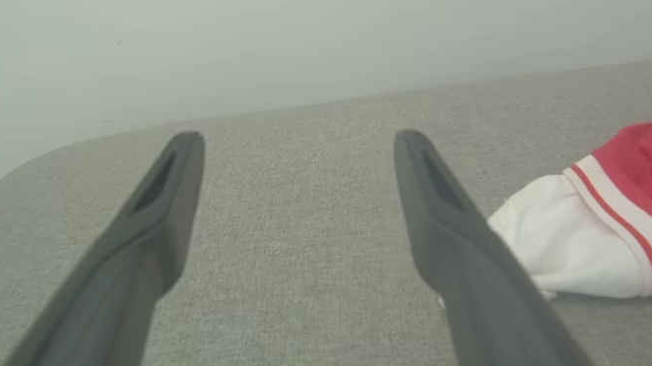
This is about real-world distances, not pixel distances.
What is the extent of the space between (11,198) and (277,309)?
0.300 m

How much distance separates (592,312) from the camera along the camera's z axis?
8.99 inches

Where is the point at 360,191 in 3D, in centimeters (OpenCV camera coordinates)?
(2.2, 0.5, 32.4)

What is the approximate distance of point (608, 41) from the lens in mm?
570

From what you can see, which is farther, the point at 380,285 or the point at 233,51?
the point at 233,51

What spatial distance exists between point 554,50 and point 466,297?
595 millimetres

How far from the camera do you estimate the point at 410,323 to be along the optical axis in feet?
0.789

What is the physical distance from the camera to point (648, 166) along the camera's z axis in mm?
259

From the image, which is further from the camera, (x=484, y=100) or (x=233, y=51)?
(x=233, y=51)

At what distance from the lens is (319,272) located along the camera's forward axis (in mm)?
275

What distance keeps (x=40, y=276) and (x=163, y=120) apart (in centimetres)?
37.4

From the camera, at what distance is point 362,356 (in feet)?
0.762

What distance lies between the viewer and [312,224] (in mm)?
306

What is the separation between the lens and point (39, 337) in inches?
2.50

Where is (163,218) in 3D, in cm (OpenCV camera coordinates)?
(-2.7, 0.6, 8.1)

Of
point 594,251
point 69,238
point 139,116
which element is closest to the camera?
point 594,251

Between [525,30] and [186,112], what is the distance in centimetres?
44.7

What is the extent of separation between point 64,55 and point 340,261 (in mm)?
524

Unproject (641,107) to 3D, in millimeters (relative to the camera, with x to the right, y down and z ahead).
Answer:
(231, -55, 351)

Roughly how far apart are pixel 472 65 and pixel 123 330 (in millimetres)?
587

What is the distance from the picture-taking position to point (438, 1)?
0.546 meters

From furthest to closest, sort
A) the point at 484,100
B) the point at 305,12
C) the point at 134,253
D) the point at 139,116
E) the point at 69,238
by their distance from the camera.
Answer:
the point at 139,116
the point at 305,12
the point at 484,100
the point at 69,238
the point at 134,253

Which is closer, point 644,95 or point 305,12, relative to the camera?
point 644,95
